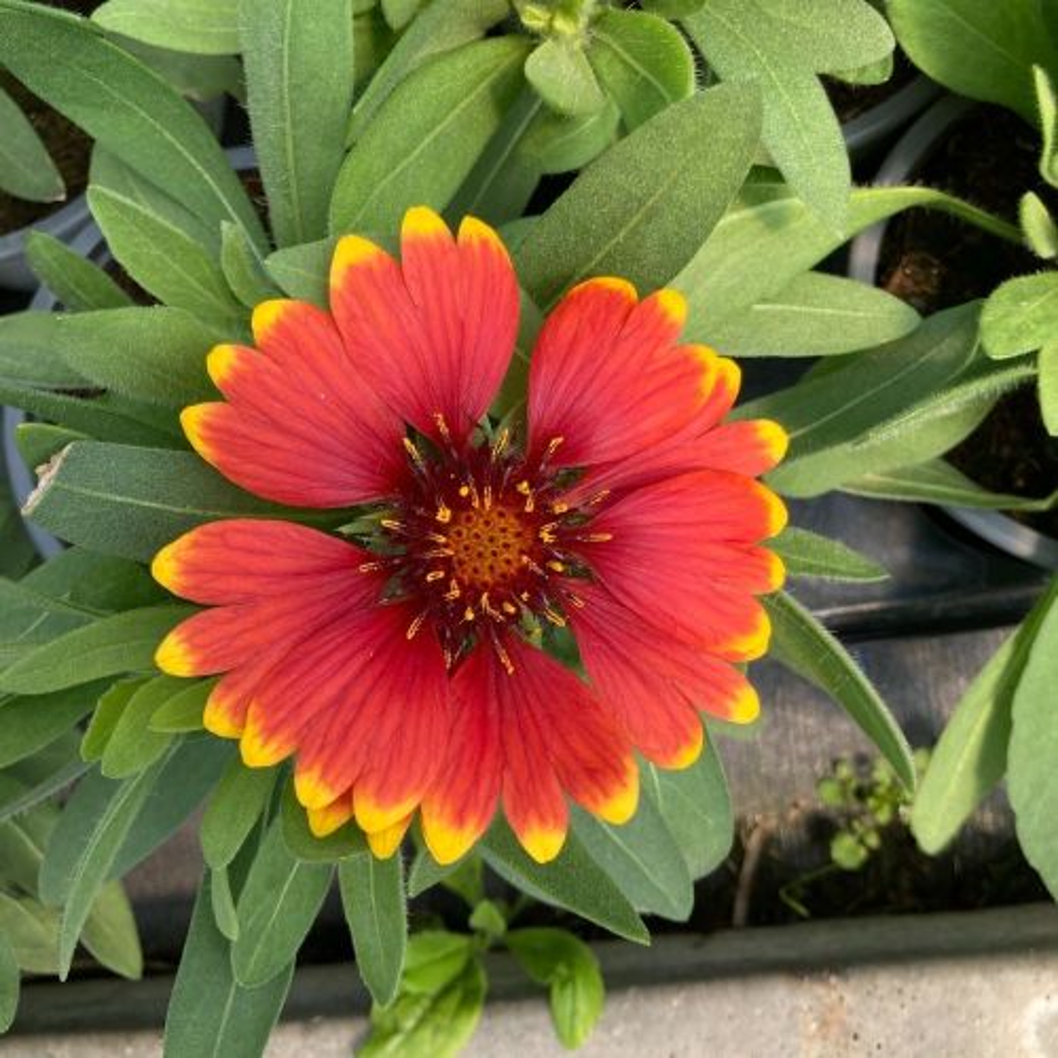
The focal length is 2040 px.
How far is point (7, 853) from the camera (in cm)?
34.3
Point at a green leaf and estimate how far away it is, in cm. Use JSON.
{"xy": [790, 246], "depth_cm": 28.4}
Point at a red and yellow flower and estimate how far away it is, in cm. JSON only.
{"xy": [477, 544], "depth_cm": 26.0}
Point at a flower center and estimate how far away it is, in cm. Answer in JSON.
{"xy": [483, 542], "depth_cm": 26.0}
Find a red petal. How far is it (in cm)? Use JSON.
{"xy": [430, 318], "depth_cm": 24.0}
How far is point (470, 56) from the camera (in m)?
0.27
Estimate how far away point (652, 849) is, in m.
0.30
